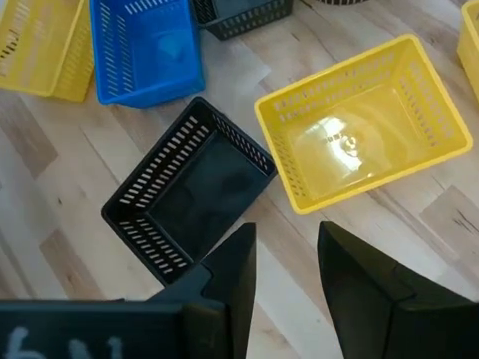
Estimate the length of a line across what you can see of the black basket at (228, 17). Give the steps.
Actual size ≈ 8.9 cm
Edge pixels: (197, 19), (277, 19)
Apparent size = 277 − 197 = 80 px
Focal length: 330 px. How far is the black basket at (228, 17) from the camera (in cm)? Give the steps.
Depth = focal length × actual size ÷ apparent size = 330 × 8.9 ÷ 80 = 36.7 cm
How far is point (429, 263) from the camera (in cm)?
30.1
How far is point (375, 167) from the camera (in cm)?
32.4
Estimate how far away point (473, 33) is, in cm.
26.8
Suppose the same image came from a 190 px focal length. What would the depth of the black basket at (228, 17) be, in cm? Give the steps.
Depth = focal length × actual size ÷ apparent size = 190 × 8.9 ÷ 80 = 21.1 cm
